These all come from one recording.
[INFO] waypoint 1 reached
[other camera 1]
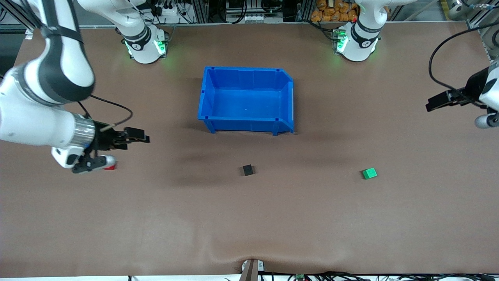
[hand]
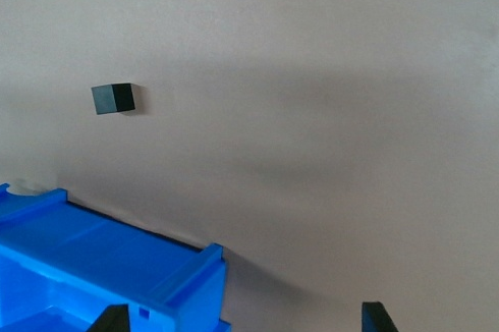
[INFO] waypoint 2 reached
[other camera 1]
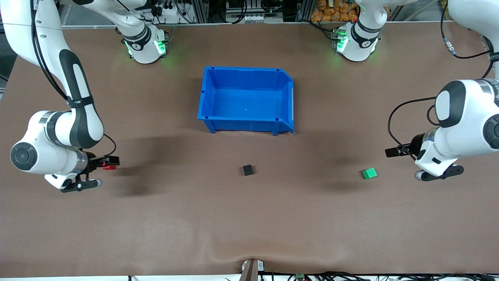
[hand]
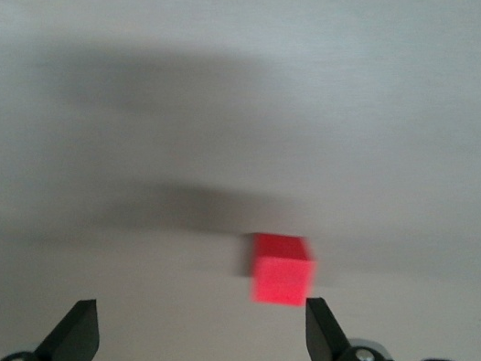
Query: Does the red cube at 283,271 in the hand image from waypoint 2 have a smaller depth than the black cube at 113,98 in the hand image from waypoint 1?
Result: Yes
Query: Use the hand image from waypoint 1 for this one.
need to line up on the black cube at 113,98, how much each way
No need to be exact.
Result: 18 cm left / 11 cm up
